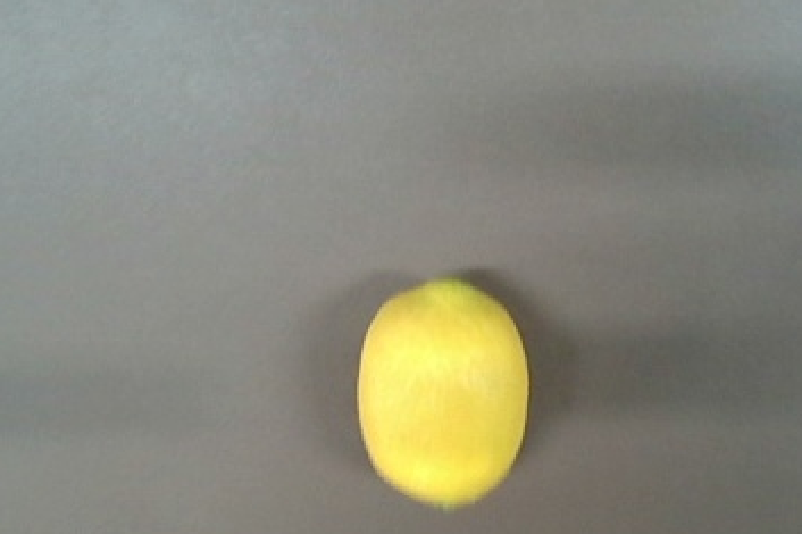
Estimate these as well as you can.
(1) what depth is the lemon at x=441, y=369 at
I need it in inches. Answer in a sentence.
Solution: The range from the camera to the lemon at x=441, y=369 is 11.6 inches.
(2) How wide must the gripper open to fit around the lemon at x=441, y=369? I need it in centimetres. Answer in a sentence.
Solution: From the image, the width of the lemon at x=441, y=369 is estimated at 5.8 centimetres.
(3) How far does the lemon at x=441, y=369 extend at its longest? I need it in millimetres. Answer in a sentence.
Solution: Taking its longest dimension, the lemon at x=441, y=369 measures about 81 millimetres.
